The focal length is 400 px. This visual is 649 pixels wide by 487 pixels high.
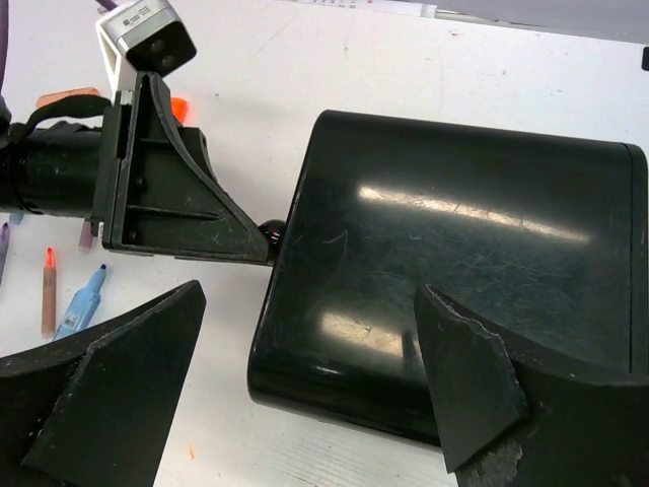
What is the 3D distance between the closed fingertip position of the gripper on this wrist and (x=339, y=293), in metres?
0.066

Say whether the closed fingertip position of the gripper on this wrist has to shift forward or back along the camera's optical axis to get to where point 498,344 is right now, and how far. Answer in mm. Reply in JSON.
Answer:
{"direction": "back", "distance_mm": 60}

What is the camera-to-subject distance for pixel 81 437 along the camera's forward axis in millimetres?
76

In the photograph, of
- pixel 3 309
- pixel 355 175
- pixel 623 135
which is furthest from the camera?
pixel 3 309

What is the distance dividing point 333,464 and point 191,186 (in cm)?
27.3

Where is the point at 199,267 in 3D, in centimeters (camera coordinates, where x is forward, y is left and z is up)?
(43.2, 13.7, -2.0)

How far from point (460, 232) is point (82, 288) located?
40.7cm

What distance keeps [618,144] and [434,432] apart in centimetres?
19.1

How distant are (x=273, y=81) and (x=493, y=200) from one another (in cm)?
37.3

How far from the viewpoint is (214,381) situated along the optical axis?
1.280 feet

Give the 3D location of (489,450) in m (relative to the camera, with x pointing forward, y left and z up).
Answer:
(0.086, -0.036, -0.044)

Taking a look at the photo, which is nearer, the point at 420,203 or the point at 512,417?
the point at 512,417

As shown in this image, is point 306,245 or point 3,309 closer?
point 306,245

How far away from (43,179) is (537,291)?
0.284 metres

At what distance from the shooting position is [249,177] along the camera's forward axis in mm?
460

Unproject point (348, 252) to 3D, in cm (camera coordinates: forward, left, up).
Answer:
(22.0, -1.3, -0.1)

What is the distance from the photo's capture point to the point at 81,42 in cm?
57.3

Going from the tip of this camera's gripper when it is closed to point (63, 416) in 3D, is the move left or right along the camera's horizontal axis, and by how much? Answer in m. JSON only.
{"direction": "left", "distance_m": 0.041}

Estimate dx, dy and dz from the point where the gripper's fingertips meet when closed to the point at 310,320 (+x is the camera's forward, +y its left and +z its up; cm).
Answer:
(6.1, 0.1, -2.1)

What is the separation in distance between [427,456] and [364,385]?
0.195m

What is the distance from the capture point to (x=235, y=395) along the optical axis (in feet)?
1.258

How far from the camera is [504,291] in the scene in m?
0.201

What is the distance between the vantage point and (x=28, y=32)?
0.595 m

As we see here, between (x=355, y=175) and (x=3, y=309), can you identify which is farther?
(x=3, y=309)

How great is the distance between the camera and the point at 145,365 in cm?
10.3

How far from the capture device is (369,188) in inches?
9.09

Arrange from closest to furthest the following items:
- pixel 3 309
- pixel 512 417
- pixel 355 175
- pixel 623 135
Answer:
pixel 512 417 < pixel 355 175 < pixel 623 135 < pixel 3 309
